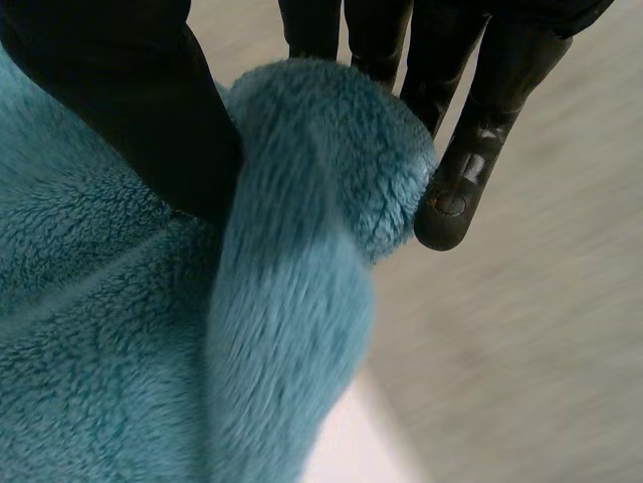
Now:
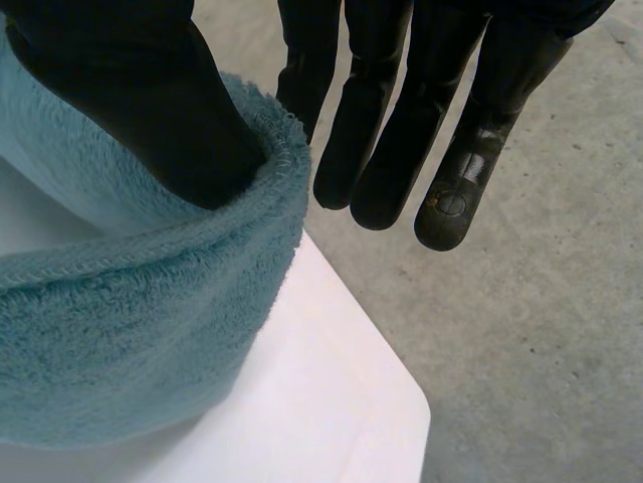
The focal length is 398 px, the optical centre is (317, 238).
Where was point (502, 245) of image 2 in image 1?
[587, 364]
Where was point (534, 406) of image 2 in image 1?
out of view
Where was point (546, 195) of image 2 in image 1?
out of view
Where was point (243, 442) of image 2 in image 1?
out of view
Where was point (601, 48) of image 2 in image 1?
out of view
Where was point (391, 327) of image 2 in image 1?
[426, 449]
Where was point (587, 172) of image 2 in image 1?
out of view
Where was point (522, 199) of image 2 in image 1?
[619, 310]
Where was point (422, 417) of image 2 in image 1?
out of view
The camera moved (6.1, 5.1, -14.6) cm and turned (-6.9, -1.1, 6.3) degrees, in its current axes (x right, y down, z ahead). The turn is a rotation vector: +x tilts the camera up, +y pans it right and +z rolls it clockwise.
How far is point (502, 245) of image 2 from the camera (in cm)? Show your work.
Match in image 1: (587, 364)
Lens distortion: small
Corrected for the turn = (587, 364) rotated by (6.9, 1.1, -6.3) degrees = (601, 284)
Disparity in x = 601 - 502 = 99 px
Pixels from centre = 601 - 317 = 284 px
Depth = (focal length * move right - pixels from centre * move ahead) / disparity = (398 * 6.1 - 284 * (-14.6)) / 99 = (2427.8 - (-4146.4)) / 99 = 6574.2 / 99 = 66.4 cm
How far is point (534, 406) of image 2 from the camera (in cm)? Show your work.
Match in image 1: out of view, so can't triangulate
Depth ~ 68.4 cm
